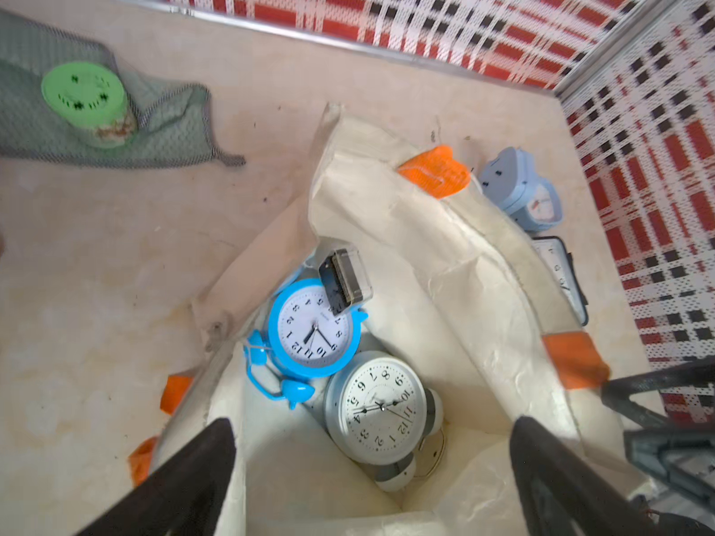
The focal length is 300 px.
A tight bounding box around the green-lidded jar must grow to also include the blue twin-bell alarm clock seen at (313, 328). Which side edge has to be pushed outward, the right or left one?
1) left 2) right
2

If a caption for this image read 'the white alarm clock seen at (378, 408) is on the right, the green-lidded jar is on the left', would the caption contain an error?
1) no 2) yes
1

